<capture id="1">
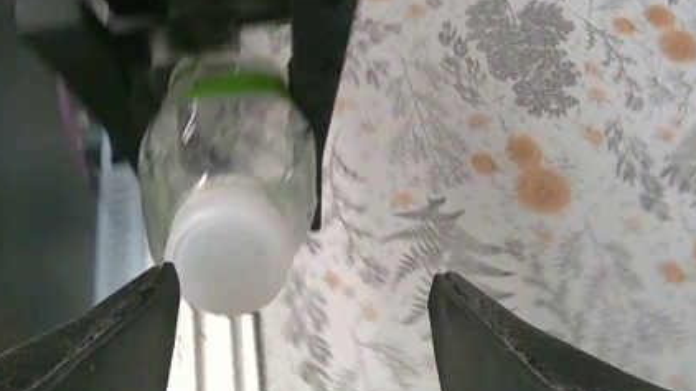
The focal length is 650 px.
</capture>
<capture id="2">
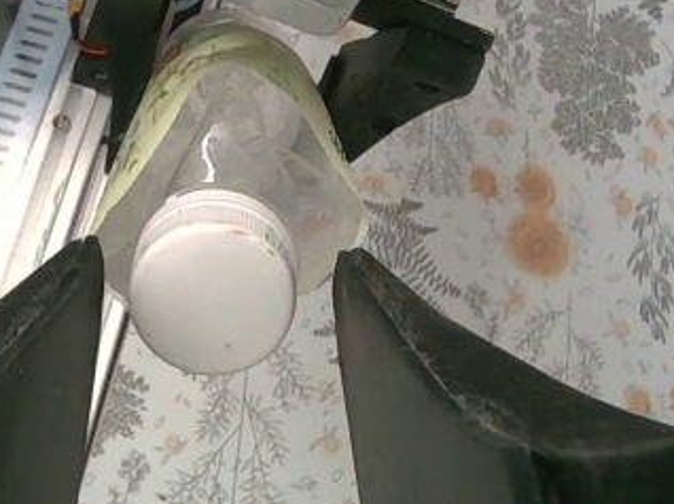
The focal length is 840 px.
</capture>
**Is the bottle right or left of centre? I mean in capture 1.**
left

